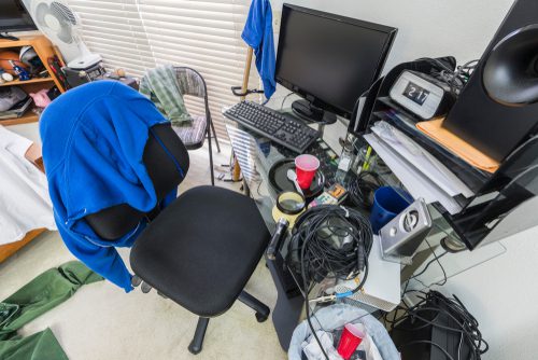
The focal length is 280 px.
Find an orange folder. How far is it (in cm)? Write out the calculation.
Pixel: (457, 146)
Edges: (420, 122), (496, 169)
Span in pixels = √((496 − 420)² + (169 − 122)²) = 89 px
Physical span ≈ 22.5 cm
Distance from the camera = focal length × physical span / span in pixels = 280 × 22.5 / 89 = 70.8 cm
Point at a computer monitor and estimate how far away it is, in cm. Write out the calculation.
Pixel: (329, 60)
Edges: (277, 79), (395, 36)
Span in pixels = √((395 − 277)² + (79 − 36)²) = 126 px
Physical span ≈ 51.8 cm
Distance from the camera = focal length × physical span / span in pixels = 280 × 51.8 / 126 = 115.1 cm
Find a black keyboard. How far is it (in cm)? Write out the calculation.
Pixel: (273, 125)
Edges: (230, 108), (313, 141)
Span in pixels = √((313 − 230)² + (141 − 108)²) = 89 px
Physical span ≈ 40.7 cm
Distance from the camera = focal length × physical span / span in pixels = 280 × 40.7 / 89 = 128.0 cm
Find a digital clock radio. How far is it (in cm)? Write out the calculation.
Pixel: (422, 95)
Edges: (394, 84), (452, 105)
Span in pixels = √((452 − 394)² + (105 − 84)²) = 62 px
Physical span ≈ 17.3 cm
Distance from the camera = focal length × physical span / span in pixels = 280 × 17.3 / 62 = 78.1 cm
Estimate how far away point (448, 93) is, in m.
0.723
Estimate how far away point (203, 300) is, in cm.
94.3
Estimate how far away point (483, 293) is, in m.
1.028
